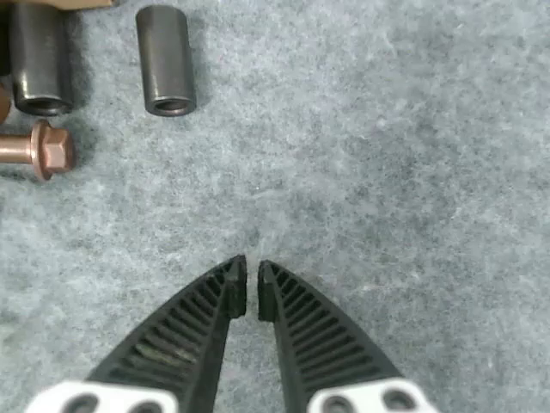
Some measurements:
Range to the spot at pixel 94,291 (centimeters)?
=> 14.0 cm
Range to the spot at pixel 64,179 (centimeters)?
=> 14.6 cm
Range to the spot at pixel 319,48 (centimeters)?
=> 15.4 cm
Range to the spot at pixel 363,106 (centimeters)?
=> 15.1 cm
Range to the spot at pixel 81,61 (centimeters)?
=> 15.1 cm
